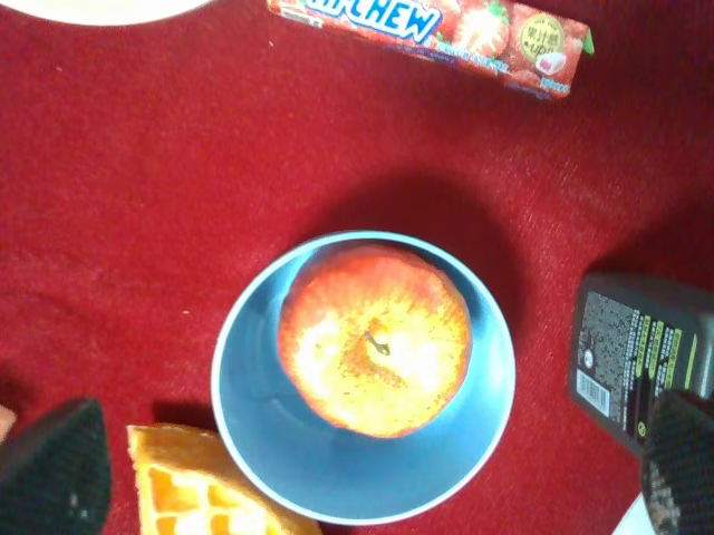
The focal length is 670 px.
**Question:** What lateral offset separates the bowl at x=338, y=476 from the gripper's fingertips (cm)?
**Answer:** For the bowl at x=338, y=476: 1.3 centimeters to the left.

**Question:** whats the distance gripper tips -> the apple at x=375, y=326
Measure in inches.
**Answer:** Something like 4.4 inches.

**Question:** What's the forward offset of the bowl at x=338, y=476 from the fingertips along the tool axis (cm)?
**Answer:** About 12.4 centimeters.

